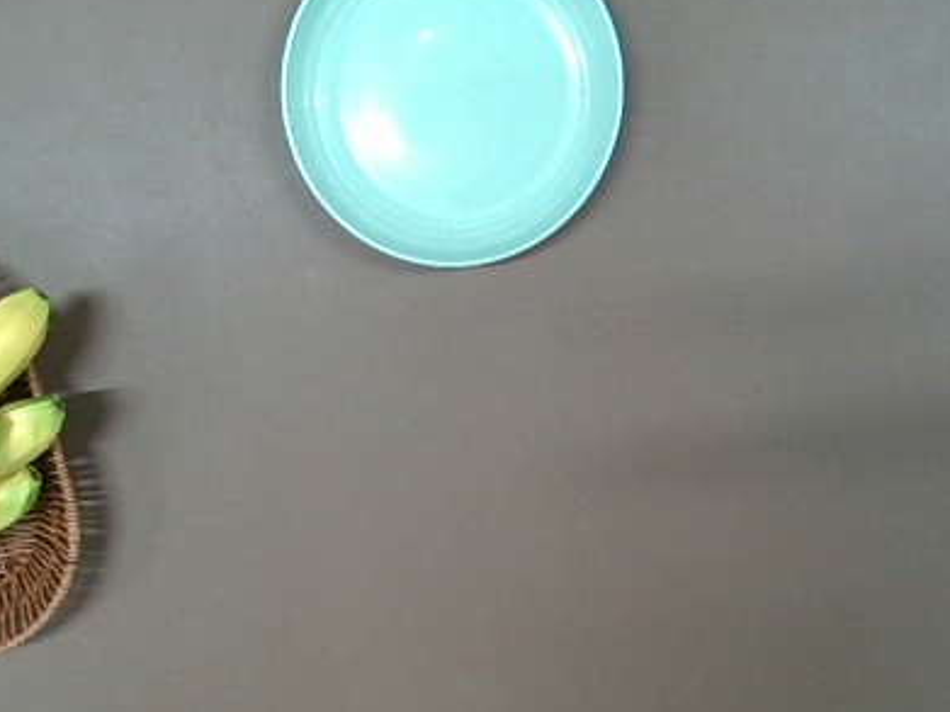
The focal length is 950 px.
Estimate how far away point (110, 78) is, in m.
0.568
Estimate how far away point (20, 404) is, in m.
0.558
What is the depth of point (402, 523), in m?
0.629
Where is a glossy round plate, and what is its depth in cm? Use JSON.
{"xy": [453, 66], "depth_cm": 56.2}
